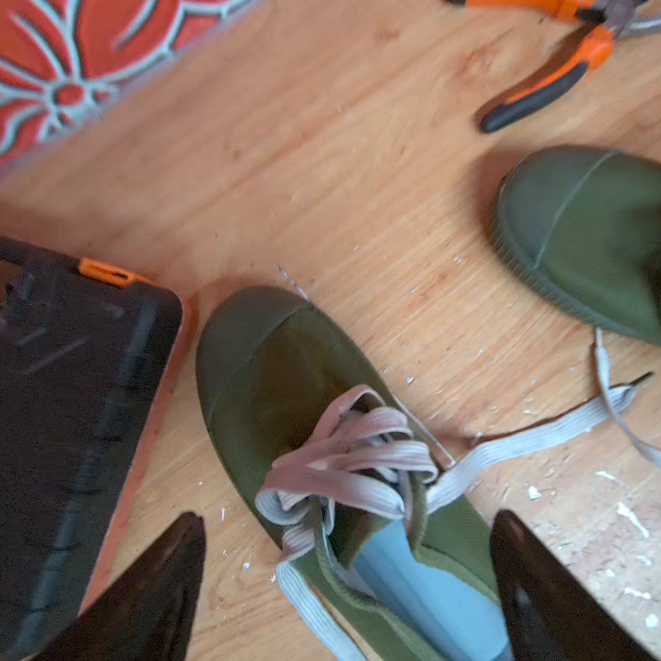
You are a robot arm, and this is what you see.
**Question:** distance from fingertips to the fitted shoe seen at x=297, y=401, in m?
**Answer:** 0.102 meters

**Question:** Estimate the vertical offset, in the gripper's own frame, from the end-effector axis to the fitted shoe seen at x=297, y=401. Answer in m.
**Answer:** 0.035 meters down

